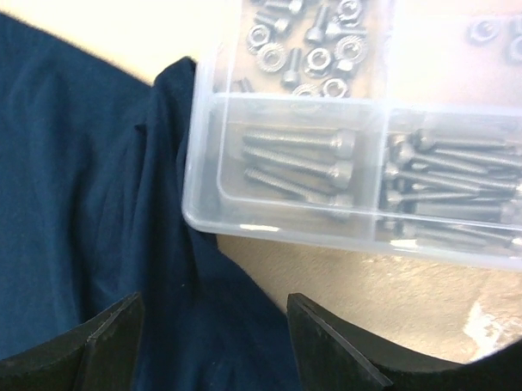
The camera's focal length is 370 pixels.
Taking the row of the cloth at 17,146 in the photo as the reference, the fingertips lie below it.
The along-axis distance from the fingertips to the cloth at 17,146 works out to 8.6 centimetres.
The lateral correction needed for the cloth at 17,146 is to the left.
